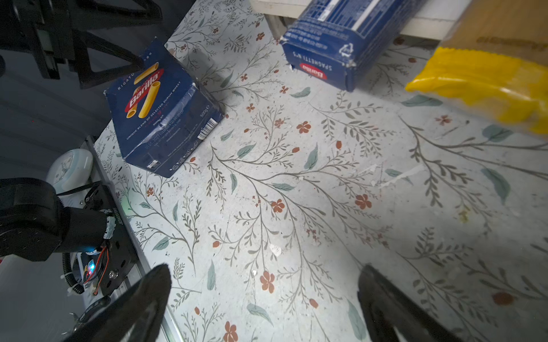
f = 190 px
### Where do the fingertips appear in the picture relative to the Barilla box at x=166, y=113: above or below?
below

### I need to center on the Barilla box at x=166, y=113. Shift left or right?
left

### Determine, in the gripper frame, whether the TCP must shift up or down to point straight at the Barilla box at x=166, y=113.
up

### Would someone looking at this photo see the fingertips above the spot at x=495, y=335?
yes

